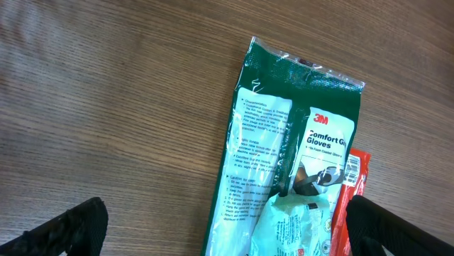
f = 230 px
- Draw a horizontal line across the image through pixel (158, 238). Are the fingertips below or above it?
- above
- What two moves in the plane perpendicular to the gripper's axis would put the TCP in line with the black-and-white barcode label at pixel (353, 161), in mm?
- right 132 millimetres, down 63 millimetres
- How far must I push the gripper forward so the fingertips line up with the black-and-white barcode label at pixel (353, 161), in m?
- 0.130 metres
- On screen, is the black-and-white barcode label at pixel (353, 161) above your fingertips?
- yes
